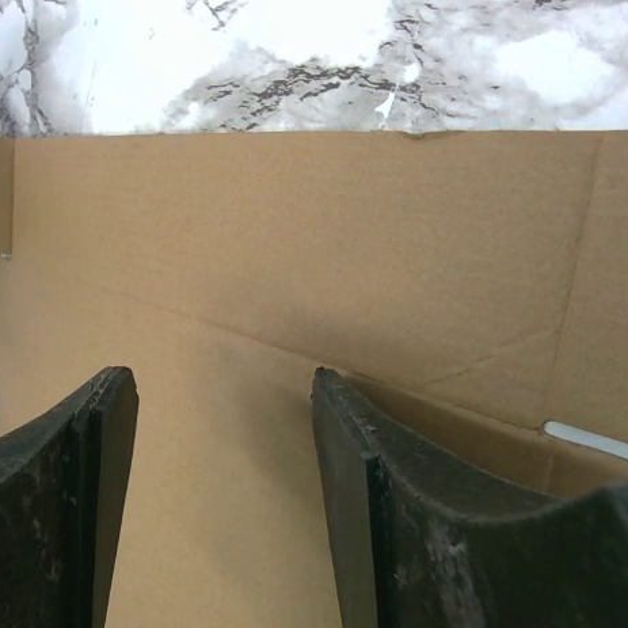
(1) If I pad the canvas so the cardboard at (537,278) ends up centred, which side needs no padding, left or right?
Solution: left
(2) Should a person facing the camera turn right to look at the slit at (564,432)?
Solution: no
